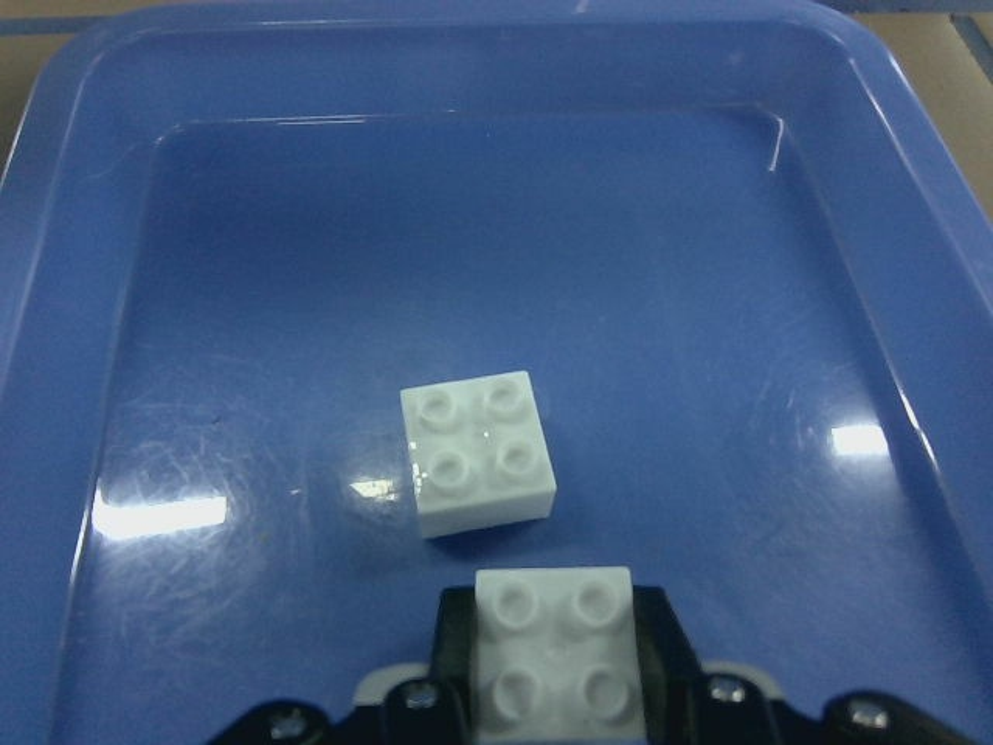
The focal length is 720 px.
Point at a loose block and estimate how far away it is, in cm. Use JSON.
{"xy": [478, 452], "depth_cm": 16.5}
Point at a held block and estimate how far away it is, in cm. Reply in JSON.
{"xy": [557, 651], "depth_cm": 13.9}
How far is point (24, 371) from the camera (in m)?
0.17
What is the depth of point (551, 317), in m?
0.21
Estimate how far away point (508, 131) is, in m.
0.25
